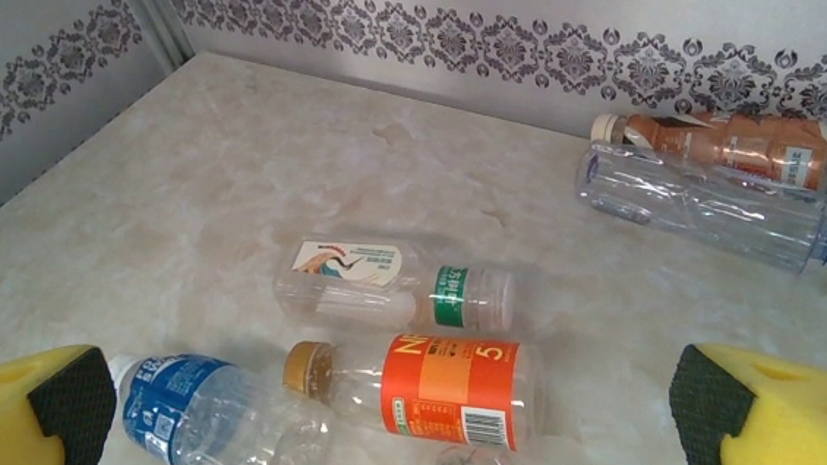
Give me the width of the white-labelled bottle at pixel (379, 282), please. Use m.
0.061 m.

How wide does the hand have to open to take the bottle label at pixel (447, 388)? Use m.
0.073 m.

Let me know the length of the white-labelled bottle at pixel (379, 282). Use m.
0.164 m.

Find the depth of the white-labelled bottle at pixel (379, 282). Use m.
0.379 m.

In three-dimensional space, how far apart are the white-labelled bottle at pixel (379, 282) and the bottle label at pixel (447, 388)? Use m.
0.086 m.

